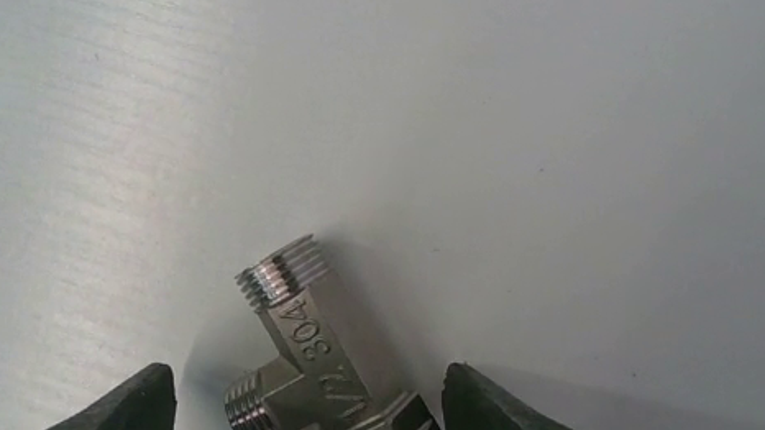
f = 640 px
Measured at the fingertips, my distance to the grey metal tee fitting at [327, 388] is 1.3 centimeters.
